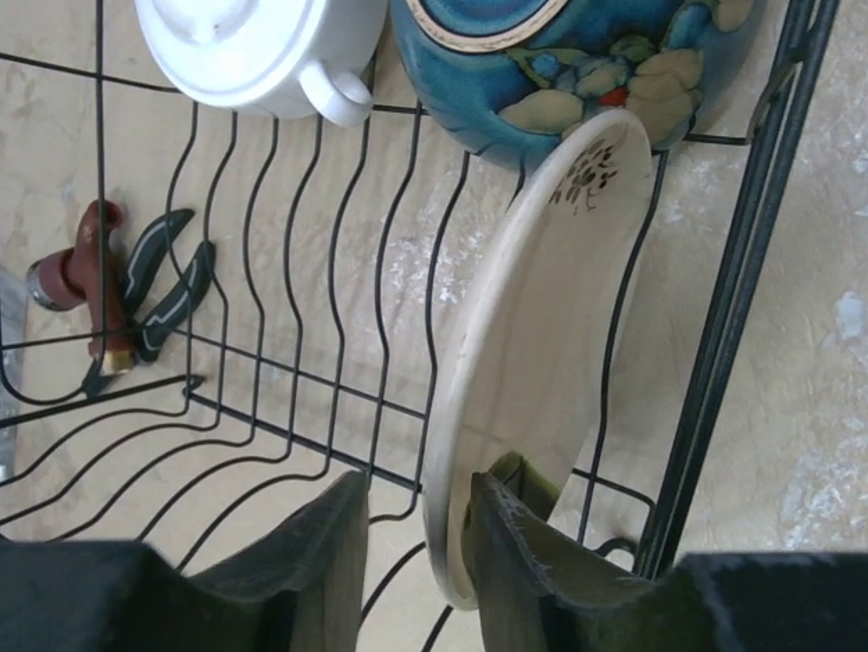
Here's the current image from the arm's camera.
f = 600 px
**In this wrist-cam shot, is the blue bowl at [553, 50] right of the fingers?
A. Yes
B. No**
A. Yes

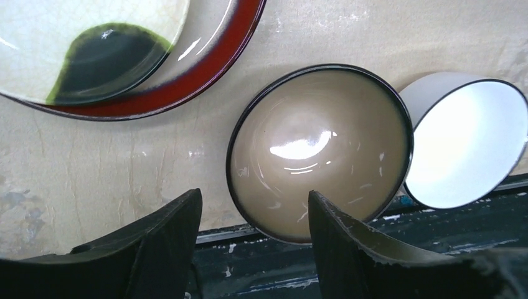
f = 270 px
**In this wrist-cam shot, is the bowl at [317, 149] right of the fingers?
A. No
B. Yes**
B. Yes

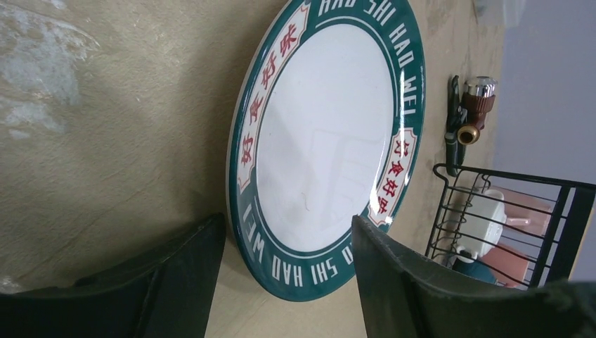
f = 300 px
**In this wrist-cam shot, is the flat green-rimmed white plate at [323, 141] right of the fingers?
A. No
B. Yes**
B. Yes

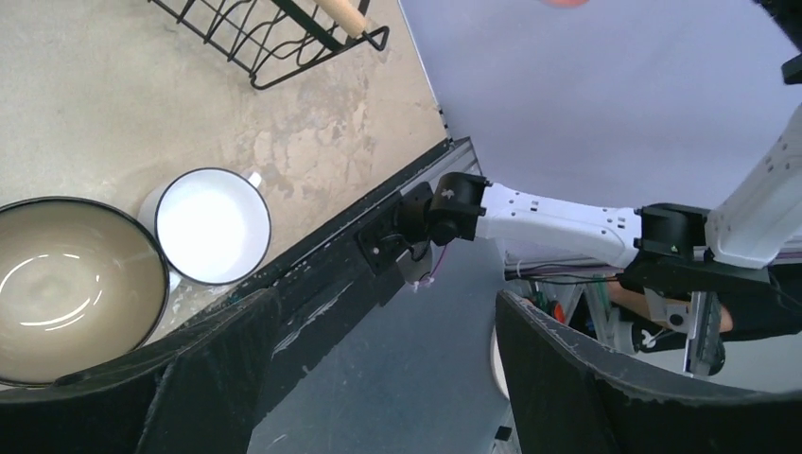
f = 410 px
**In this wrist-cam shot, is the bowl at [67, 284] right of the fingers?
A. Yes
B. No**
B. No

